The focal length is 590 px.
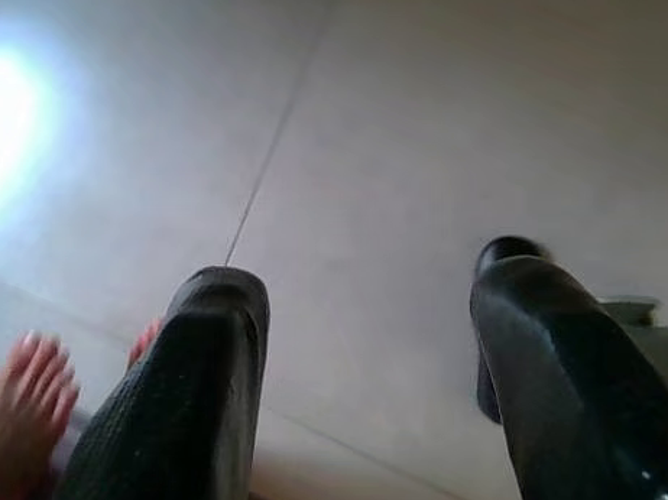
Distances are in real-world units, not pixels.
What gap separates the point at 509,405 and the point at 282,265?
560 millimetres

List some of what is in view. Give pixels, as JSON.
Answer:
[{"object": "tiled floor", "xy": [446, 103]}]

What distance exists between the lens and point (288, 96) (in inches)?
25.16

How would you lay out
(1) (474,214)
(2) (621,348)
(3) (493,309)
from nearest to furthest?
(2) (621,348) < (3) (493,309) < (1) (474,214)

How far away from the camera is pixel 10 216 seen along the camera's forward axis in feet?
2.290

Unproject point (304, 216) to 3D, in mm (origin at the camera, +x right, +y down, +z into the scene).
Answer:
(-32, -37, 637)

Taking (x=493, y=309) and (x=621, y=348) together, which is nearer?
(x=621, y=348)

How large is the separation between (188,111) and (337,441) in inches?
15.84

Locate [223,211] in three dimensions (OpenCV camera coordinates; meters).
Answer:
(-0.123, -0.042, 0.652)

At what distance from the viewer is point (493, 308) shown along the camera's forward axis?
0.305 ft

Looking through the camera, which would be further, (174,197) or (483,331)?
(174,197)

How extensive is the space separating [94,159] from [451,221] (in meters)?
0.413

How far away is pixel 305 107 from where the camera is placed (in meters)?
0.636

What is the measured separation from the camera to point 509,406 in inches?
3.47

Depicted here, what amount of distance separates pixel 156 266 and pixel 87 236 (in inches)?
3.68

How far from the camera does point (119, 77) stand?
673 mm

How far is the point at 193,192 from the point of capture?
25.88 inches

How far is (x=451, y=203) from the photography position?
0.616 meters
